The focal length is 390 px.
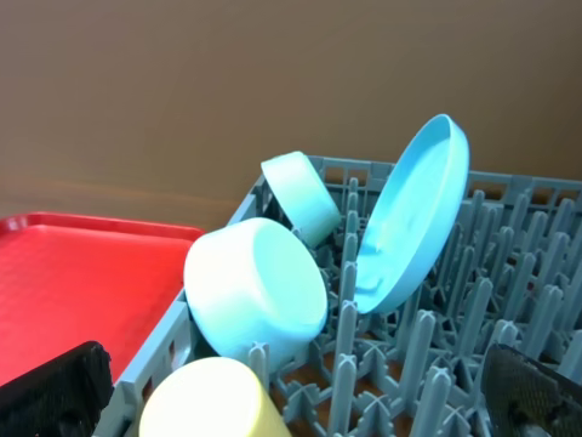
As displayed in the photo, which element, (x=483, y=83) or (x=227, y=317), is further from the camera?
(x=483, y=83)

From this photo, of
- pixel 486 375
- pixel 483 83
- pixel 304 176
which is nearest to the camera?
pixel 486 375

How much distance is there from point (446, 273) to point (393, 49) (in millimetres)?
303

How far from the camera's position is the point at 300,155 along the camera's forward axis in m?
0.435

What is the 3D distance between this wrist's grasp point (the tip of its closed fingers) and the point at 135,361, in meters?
0.146

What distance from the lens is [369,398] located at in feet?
0.914

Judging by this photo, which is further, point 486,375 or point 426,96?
point 426,96

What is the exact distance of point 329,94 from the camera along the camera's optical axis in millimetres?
561

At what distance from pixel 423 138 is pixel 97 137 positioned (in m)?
0.536

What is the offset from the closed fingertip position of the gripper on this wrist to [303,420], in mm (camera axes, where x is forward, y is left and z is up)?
(189, -8, -111)

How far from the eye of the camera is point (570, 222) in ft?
1.563

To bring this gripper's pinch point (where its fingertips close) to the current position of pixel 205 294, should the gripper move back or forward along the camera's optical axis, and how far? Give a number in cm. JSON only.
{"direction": "forward", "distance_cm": 16.4}

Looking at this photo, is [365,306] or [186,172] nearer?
[365,306]

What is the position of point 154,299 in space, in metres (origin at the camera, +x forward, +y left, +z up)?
(0.411, 0.142, -0.084)

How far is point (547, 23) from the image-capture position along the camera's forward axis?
477mm

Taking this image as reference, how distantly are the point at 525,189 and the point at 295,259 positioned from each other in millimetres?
396

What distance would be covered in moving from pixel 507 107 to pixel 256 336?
47.2cm

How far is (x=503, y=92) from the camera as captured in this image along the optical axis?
517mm

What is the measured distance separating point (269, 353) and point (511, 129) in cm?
46.9

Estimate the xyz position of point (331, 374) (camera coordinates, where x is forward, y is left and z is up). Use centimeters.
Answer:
(32.5, -3.4, -12.9)

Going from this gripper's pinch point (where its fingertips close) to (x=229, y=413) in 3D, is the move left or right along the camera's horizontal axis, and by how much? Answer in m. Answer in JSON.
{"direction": "left", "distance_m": 0.028}

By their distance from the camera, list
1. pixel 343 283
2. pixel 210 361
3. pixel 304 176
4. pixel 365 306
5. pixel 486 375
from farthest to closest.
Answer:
1. pixel 304 176
2. pixel 343 283
3. pixel 365 306
4. pixel 210 361
5. pixel 486 375

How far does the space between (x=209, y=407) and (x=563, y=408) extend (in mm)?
147

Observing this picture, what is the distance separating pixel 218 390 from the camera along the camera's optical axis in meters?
0.183

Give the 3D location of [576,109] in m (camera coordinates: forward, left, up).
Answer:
(0.509, -0.377, 0.143)

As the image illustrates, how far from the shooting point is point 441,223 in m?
0.265

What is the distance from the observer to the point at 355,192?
0.510 metres
